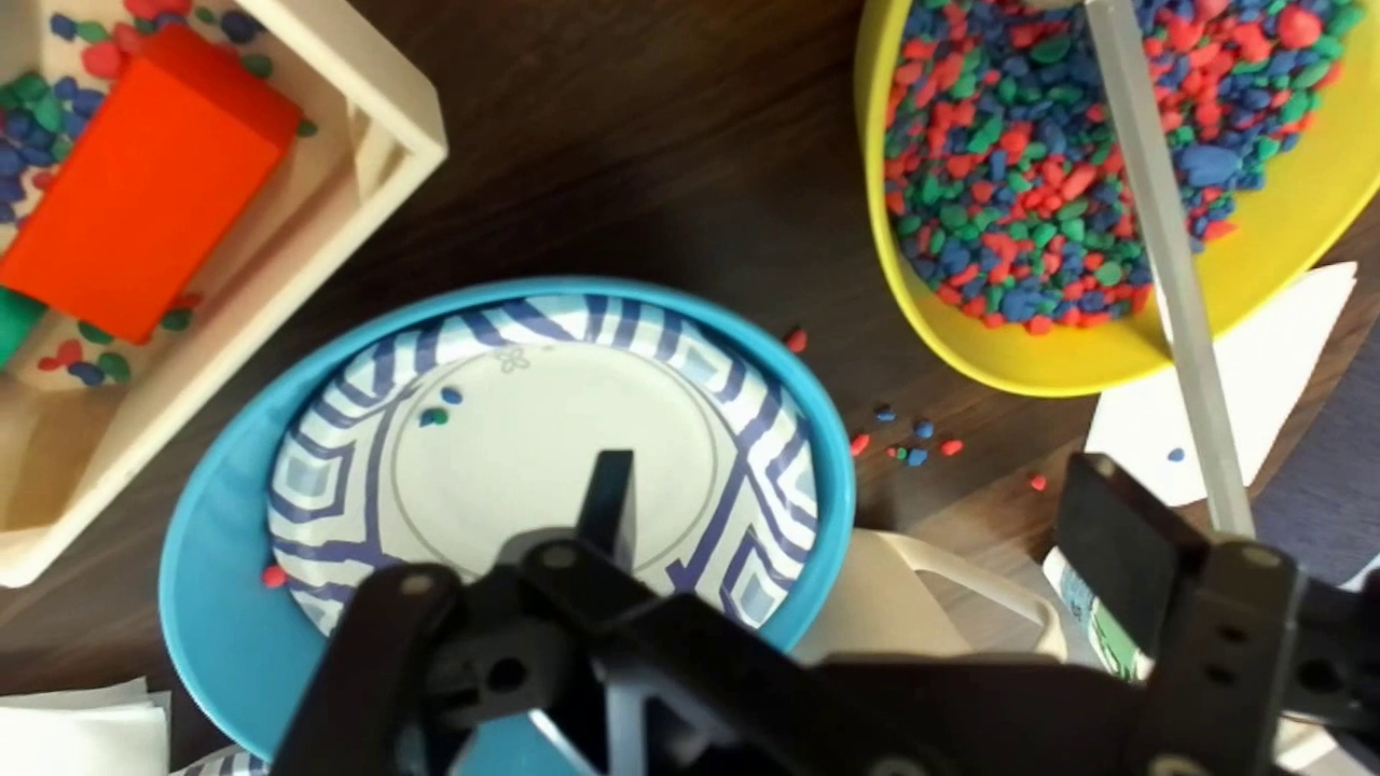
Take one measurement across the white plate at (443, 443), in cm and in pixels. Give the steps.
True span ≈ 13.8 cm
Edges: (275, 467), (810, 458)
Span in the image = √((810 - 275)² + (467 - 458)²) = 535 px
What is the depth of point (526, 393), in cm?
23.8
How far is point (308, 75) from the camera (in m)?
0.184
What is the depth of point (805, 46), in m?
0.222
